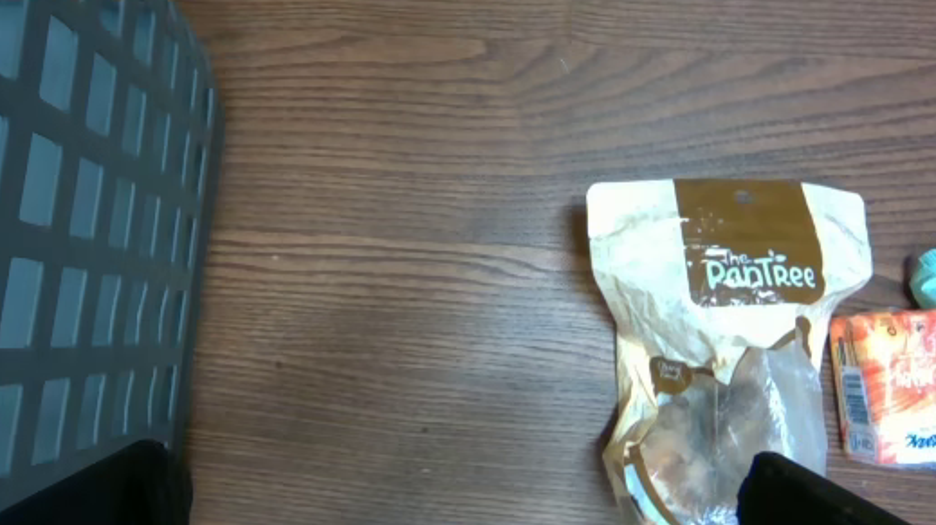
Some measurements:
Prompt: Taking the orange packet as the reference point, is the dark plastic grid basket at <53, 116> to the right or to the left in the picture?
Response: left

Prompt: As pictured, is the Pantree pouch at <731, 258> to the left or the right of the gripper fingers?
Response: right

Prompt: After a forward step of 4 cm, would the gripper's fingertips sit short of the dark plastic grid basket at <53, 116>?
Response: yes

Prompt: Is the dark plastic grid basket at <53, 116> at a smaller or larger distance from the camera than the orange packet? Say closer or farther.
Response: closer

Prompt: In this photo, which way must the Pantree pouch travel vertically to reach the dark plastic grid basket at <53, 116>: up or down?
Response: up

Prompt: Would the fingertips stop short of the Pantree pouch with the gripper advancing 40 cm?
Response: no

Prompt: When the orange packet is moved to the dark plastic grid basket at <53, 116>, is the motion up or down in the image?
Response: up

